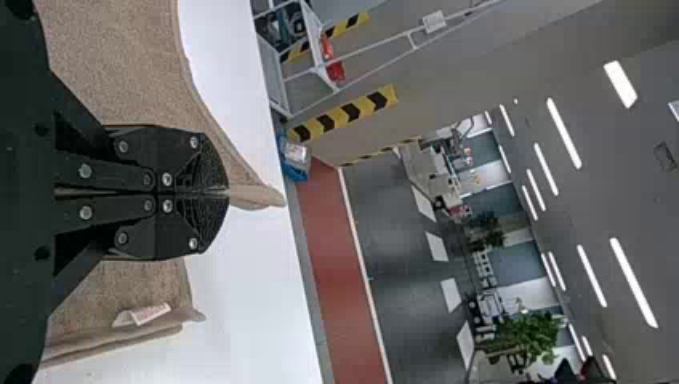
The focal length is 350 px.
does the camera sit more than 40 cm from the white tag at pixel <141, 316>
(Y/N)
N
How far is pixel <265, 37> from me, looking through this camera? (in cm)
259.5 cm
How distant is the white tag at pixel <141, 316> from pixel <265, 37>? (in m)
2.703 m
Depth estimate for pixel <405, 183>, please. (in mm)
6387 mm
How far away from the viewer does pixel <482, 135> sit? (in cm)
1223.9 cm
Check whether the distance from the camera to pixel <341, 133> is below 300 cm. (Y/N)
Y
